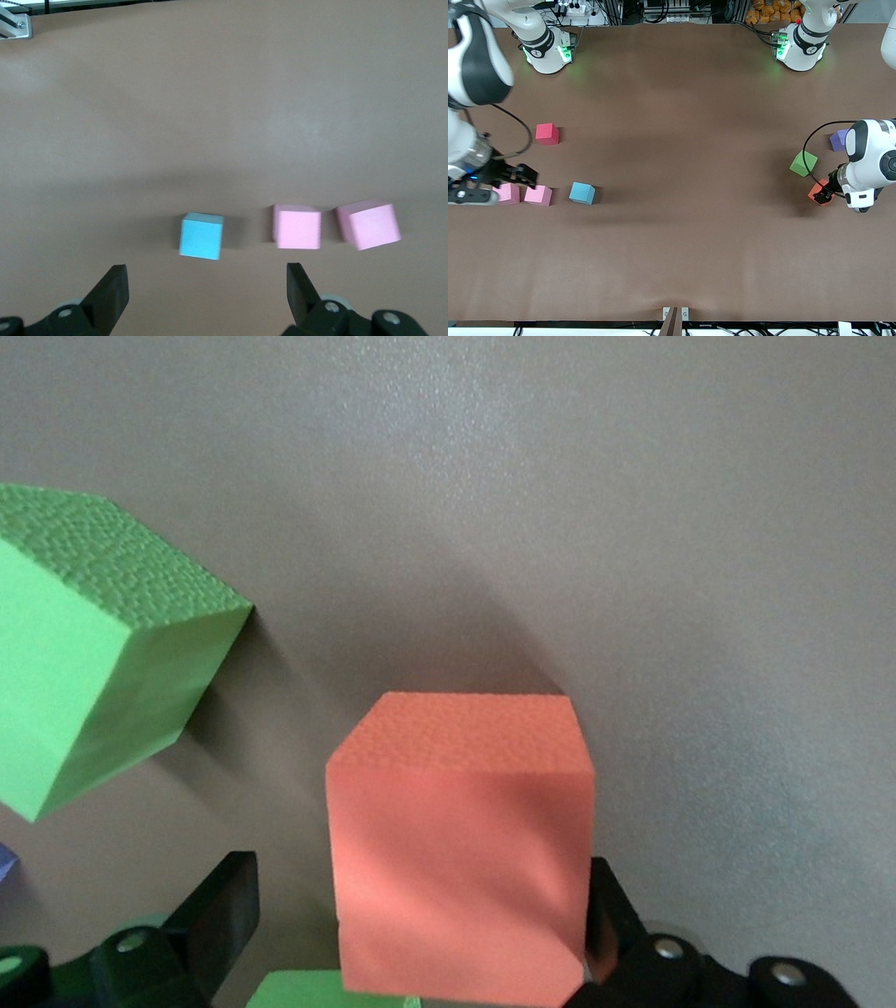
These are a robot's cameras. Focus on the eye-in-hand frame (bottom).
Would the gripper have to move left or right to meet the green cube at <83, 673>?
left
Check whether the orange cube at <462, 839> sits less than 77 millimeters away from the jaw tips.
yes
